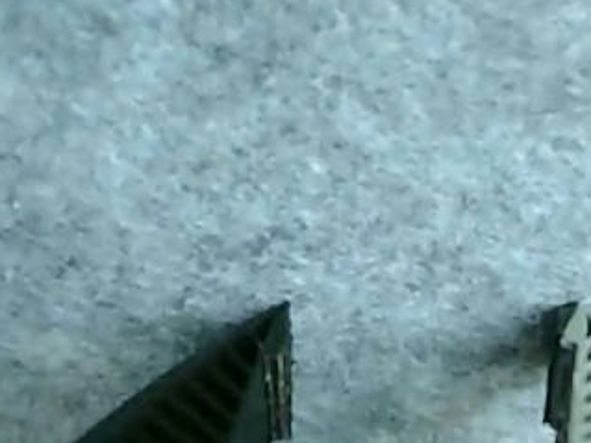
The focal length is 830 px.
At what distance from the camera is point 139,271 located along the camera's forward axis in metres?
0.141

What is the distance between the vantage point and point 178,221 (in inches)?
5.31

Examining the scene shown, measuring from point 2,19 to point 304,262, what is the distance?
5.8 centimetres

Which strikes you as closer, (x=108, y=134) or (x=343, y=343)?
(x=108, y=134)

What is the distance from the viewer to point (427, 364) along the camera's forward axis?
0.149 meters

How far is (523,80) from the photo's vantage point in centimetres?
11.9

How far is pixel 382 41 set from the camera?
0.116 meters

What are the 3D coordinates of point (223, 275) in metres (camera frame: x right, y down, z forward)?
(-0.012, 0.009, 0.140)

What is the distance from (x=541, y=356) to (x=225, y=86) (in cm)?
7.4

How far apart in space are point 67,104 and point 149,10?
2.0 cm

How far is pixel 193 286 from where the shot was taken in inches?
5.58

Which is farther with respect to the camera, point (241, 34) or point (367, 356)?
point (367, 356)

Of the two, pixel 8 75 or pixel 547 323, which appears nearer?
pixel 8 75

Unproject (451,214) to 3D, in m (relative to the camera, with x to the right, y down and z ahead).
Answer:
(0.025, -0.001, 0.132)

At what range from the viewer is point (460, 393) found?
0.153m

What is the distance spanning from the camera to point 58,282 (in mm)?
143

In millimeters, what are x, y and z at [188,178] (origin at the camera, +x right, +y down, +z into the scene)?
(-17, -7, 130)

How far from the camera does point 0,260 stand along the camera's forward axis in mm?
141

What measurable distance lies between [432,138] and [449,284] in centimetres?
2.8

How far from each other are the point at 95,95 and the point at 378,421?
80 mm

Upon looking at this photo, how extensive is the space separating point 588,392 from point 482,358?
0.042m
